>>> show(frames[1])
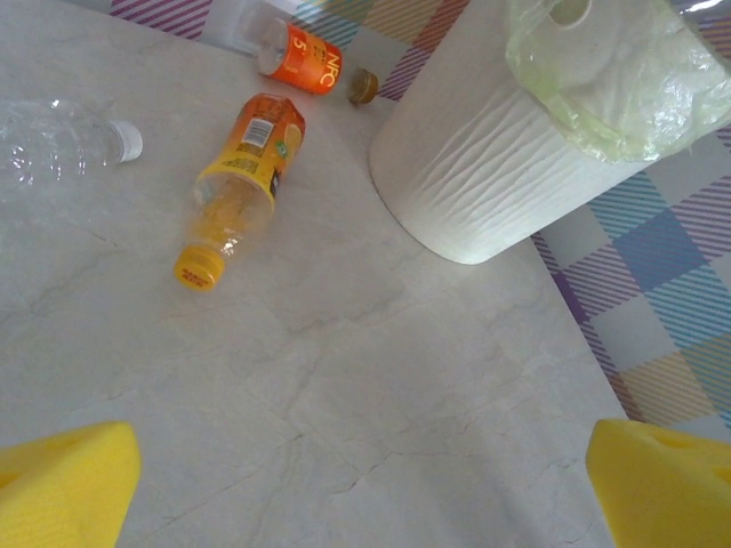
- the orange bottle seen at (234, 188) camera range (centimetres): 33.6
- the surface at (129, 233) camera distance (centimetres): 32.8
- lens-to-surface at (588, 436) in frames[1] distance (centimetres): 51.7
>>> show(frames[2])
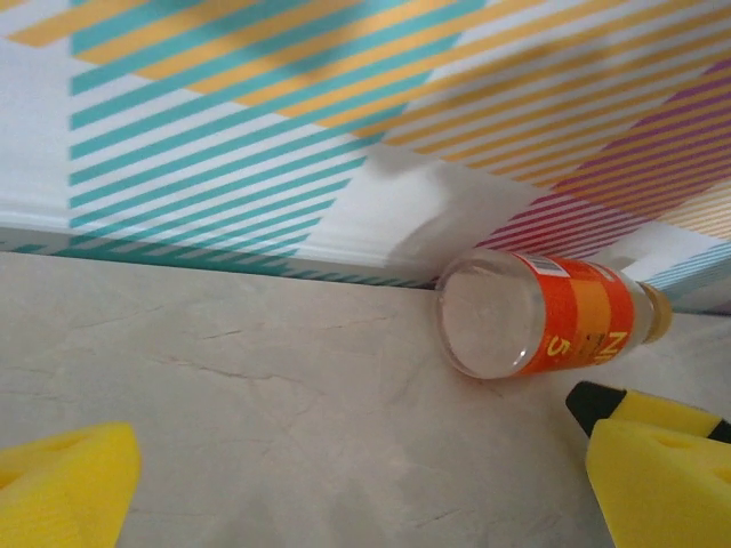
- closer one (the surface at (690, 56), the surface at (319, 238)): surface at (690, 56)
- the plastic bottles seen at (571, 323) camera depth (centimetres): 19.4
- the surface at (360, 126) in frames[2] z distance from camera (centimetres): 14.0
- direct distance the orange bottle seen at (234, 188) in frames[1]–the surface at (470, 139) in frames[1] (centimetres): 22.5
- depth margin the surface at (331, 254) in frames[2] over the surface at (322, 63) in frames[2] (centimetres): 9.0
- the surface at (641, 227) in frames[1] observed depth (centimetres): 63.8
